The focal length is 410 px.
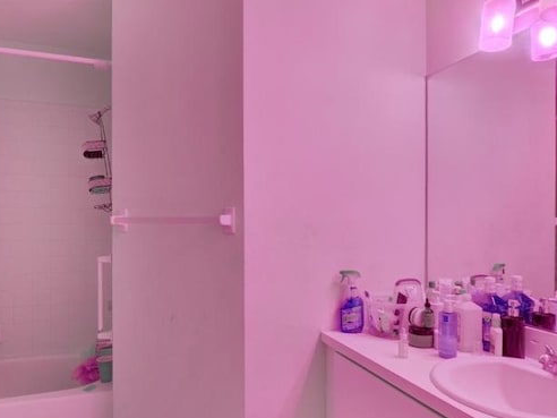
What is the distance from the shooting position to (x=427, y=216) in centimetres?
175

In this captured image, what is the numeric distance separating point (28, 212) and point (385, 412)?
2475 mm

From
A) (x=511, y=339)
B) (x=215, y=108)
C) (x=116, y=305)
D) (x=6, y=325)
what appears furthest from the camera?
(x=6, y=325)

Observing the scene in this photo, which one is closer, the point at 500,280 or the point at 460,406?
the point at 460,406

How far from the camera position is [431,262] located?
1.74 metres

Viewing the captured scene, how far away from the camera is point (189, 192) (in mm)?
1645

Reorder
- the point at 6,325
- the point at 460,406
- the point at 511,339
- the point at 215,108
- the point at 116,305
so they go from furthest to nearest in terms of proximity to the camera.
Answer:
the point at 6,325
the point at 116,305
the point at 215,108
the point at 511,339
the point at 460,406

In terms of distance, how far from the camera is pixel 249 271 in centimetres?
147

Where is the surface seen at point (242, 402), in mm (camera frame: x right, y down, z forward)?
(-130, 705, 1454)

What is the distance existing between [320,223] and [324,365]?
0.56m

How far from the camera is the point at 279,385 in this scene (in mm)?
1516

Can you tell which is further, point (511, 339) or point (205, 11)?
point (205, 11)

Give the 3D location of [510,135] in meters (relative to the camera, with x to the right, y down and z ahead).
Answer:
(0.83, -0.26, 1.48)

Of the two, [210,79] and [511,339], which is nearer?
[511,339]

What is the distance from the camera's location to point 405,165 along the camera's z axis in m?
1.73

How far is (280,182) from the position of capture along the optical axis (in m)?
1.53

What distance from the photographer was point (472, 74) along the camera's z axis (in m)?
1.63

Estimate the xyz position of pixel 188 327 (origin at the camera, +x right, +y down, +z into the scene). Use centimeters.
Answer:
(-37, 48, 163)

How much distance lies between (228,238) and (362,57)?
913 millimetres

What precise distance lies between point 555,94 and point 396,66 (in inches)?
24.3

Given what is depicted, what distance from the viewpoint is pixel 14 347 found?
8.38 ft

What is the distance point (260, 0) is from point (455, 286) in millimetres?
1273

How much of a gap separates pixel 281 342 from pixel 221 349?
230 mm
